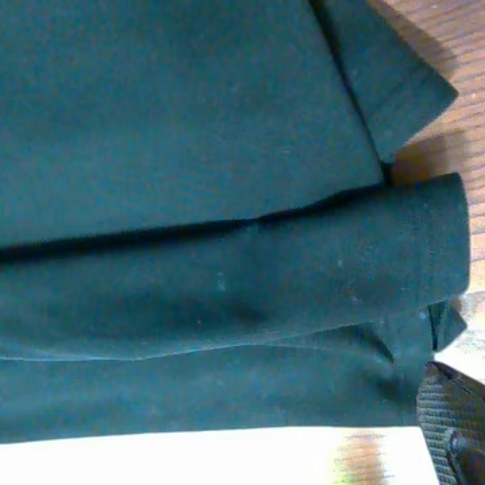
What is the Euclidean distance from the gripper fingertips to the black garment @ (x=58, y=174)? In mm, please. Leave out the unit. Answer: 152
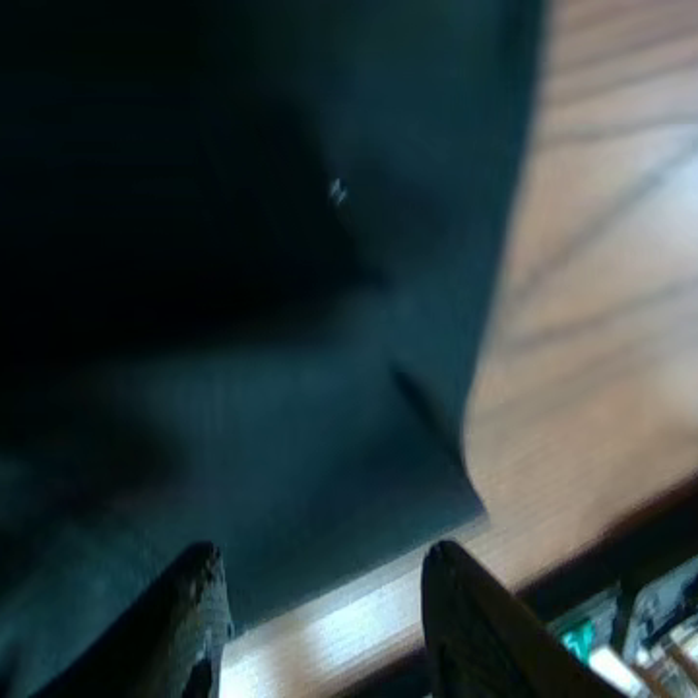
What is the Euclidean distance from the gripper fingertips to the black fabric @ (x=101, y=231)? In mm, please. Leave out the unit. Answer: 78
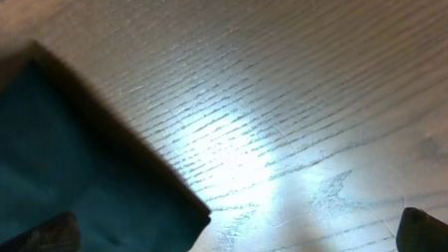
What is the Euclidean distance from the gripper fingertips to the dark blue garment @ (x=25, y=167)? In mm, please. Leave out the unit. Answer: 179
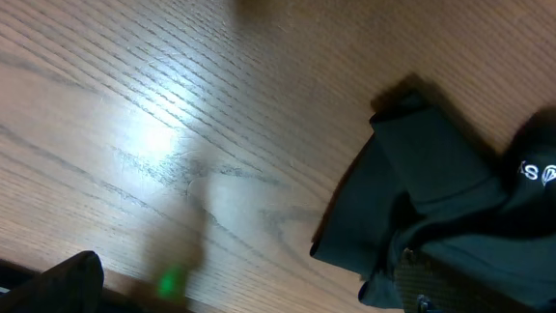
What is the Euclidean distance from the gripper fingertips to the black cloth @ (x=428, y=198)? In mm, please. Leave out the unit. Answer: 158
